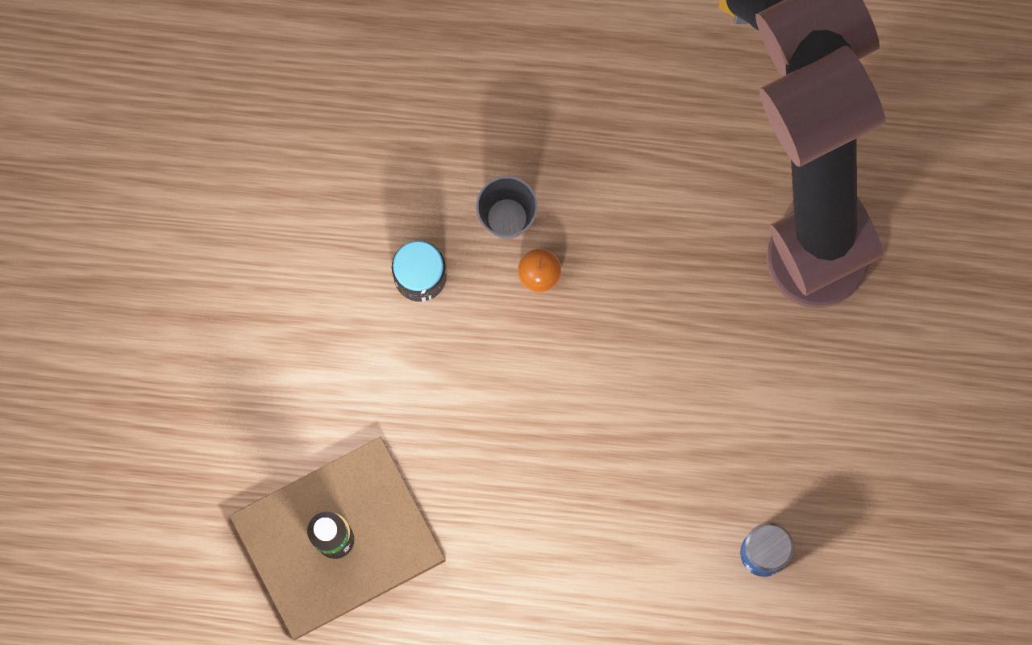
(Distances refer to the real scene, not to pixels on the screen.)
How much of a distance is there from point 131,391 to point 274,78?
1.591ft

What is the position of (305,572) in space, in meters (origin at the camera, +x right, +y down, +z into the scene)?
(-0.289, 0.344, 4.936)

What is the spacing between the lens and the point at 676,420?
4995 millimetres

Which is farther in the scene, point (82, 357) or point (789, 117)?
point (82, 357)

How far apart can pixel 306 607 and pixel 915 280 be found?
37.90 inches

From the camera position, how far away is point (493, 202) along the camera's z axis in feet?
16.486

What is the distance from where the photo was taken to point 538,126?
198.89 inches

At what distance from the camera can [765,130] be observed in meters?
5.050

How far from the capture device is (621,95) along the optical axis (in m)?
5.057

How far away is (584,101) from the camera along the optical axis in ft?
16.588

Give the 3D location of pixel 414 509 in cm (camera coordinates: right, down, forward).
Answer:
(-13.9, 25.8, 494.7)

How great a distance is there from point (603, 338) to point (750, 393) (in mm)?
218

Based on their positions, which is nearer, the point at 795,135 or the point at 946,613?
the point at 795,135

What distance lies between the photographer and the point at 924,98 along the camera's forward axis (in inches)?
199.04

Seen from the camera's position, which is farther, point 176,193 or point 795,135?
point 176,193

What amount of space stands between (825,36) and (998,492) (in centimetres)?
86.6

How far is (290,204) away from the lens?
198.33 inches
